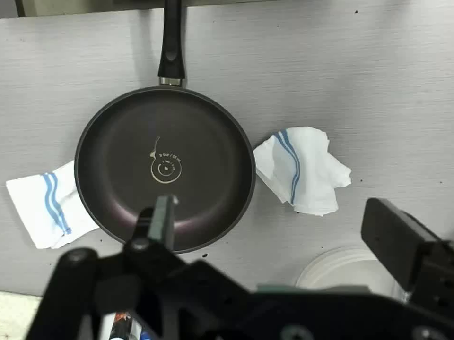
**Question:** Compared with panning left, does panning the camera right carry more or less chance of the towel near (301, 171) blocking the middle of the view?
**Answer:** more

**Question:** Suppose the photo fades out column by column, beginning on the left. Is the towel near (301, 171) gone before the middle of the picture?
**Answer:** no

